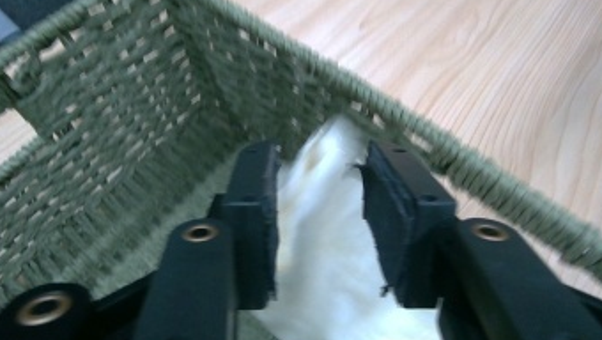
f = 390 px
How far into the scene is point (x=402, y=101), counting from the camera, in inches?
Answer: 11.3 in
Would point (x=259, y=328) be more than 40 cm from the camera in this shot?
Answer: No
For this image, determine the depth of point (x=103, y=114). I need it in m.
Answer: 0.198 m
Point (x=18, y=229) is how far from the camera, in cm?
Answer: 19.9 cm
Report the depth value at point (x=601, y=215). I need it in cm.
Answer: 25.2 cm
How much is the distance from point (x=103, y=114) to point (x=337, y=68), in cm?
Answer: 12.9 cm
